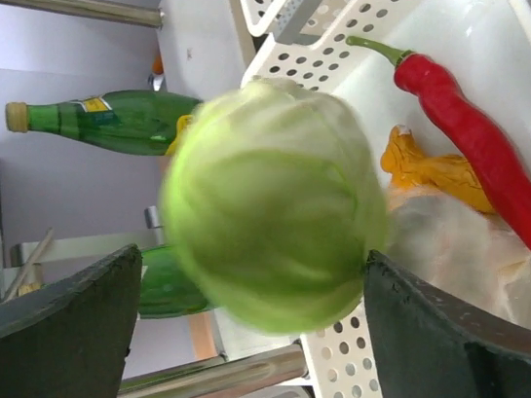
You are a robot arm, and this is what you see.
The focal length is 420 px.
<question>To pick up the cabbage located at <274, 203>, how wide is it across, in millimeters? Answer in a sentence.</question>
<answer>The span of the cabbage located at <274, 203> from edge to edge is 76 mm.</answer>
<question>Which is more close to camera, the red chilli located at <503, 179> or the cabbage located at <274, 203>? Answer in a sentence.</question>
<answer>The red chilli located at <503, 179> and the cabbage located at <274, 203> differ in depth, and the closer of them is the cabbage.</answer>
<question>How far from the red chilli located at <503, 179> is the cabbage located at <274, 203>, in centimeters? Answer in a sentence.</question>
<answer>The distance of the cabbage located at <274, 203> from the red chilli located at <503, 179> is about 15 cm.</answer>
